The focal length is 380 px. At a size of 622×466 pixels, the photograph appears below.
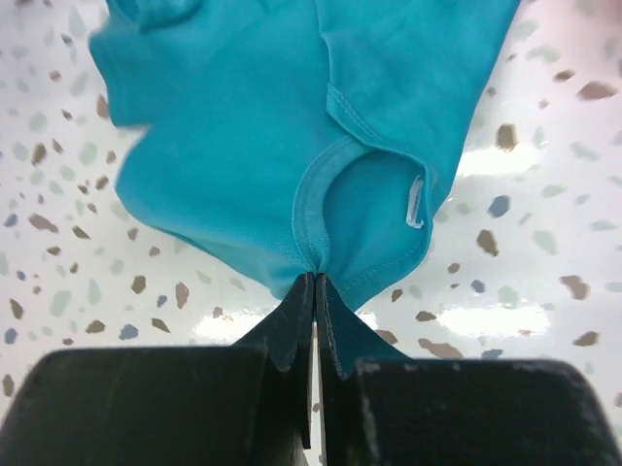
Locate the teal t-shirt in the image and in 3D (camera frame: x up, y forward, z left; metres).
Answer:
[243,126], at (0.077, 0.261, 0.052)

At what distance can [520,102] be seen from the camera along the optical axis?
0.254 meters

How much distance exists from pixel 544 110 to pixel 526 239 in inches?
3.41

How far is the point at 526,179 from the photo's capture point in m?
0.255

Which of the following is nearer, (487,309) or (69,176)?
(487,309)

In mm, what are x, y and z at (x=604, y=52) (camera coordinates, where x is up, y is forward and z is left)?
(120, 244, -185)

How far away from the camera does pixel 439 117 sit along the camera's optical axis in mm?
251

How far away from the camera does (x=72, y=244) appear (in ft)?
1.065

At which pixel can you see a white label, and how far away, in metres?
(415, 202), 0.243 metres

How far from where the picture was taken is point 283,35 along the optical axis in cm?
26.8

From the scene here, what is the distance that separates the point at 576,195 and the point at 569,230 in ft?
0.077

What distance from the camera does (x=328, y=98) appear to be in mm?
254

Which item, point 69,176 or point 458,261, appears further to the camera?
point 69,176

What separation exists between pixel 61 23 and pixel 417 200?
1.086 ft

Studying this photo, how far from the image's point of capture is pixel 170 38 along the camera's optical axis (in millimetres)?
283

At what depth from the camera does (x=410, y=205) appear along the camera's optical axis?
24.3cm

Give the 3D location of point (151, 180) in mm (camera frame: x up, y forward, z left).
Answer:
(41, 262, 115)

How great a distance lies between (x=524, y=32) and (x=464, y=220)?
0.131m

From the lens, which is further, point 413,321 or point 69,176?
point 69,176
